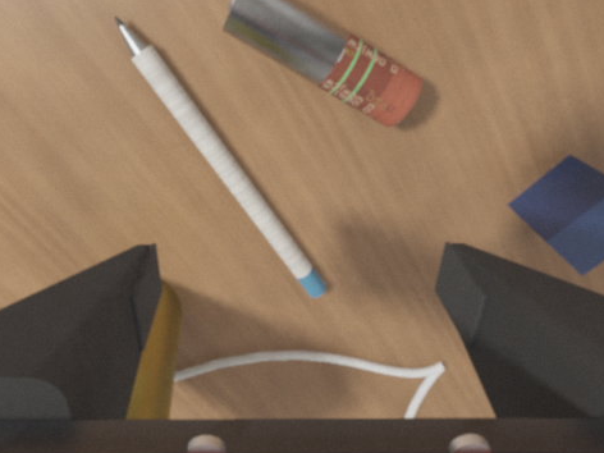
Tell me the distance from the camera to the pen at (219, 158). -> 0.173 m
How far back from the lens is pixel (504, 22)? -> 0.165 m
i need the depth for the block at (582, 214) -> 0.170 m
Estimate the camera's range to the battery at (320, 51). -> 0.145 m
What's the as-the-crow-flies distance from the pen at (219, 158) to the battery at (320, 51)? -> 0.057 m
